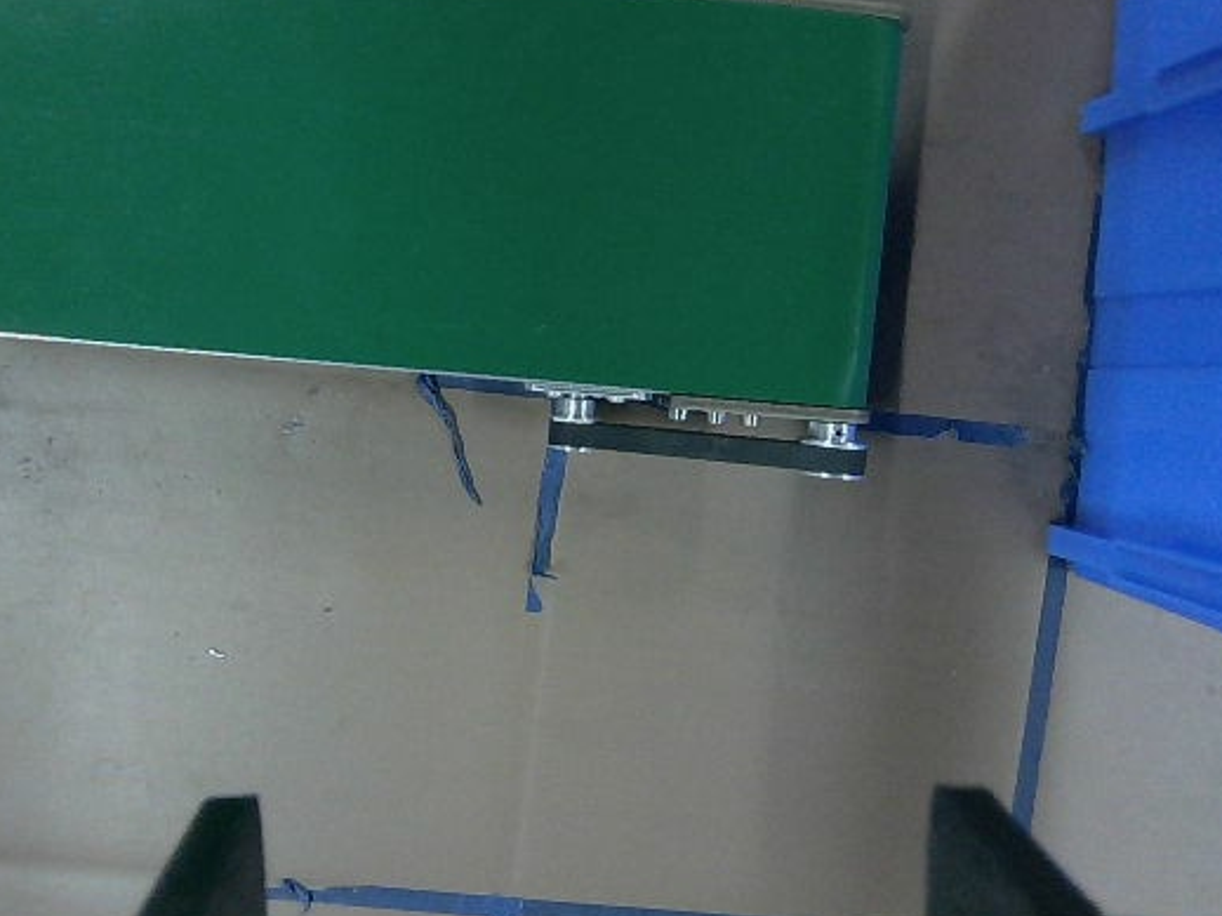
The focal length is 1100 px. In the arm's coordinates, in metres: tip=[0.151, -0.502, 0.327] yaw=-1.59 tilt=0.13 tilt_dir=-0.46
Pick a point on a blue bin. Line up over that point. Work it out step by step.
Blue bin: at (1166, 514)
Where the gripper would land: (497, 556)
Error right in the picture ≈ 0.261 m
Error up in the picture ≈ 0.018 m
Picture right, in the arm's axes = (cos(yaw), sin(yaw)) = (cos(-1.59), sin(-1.59)) = (-0.019, -1.000)
Picture up, in the arm's axes = (-sin(yaw), cos(yaw)) = (1.000, -0.019)
Move = error right × picture right + error up × picture up = 0.261 × (-0.019, -1.000) + 0.018 × (1.000, -0.019) = (0.013, -0.261) m
New position = tip + move = (0.151, -0.502) + (0.013, -0.261) = (0.164, -0.763) m
Length of the move = √(0.013² + (-0.261)²) = 0.261 m
Lined up before the move (within 0.02 m)? 0.261 ≥ 0.02, so no
